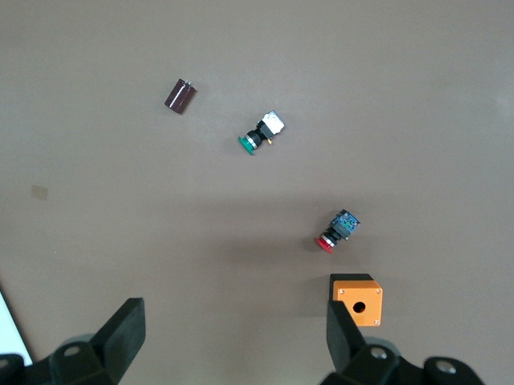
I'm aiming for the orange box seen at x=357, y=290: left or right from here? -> That's right.
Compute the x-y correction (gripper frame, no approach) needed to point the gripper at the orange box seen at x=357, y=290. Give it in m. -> It's 0.183 m to the right and 0.148 m down.
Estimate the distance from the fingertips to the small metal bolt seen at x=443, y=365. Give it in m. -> About 0.097 m.
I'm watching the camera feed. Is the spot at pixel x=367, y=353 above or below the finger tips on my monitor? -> In the image, the spot at pixel x=367, y=353 is below the finger tips.
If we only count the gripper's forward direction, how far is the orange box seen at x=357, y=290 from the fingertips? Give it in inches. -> Around 13.7 in to go.
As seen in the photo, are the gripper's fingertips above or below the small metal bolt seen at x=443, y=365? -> The gripper's fingertips appear above the small metal bolt seen at x=443, y=365 in the photo.
